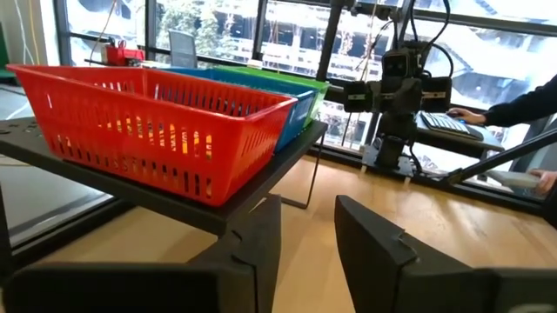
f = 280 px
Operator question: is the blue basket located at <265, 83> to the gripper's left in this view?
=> yes
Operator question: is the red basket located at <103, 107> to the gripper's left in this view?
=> yes
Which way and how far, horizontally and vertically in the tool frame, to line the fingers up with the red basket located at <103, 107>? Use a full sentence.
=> In the tool frame, pointing the fingers straight at the red basket located at <103, 107> calls for a shift of 107 mm to the left and 30 mm up.
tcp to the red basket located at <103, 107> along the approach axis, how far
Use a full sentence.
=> In the pointing direction, the distance still to close between the jaws and the red basket located at <103, 107> is 56 mm.
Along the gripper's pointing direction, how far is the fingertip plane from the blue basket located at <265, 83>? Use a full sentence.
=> The approach depth from the fingertips to the blue basket located at <265, 83> is about 266 mm.
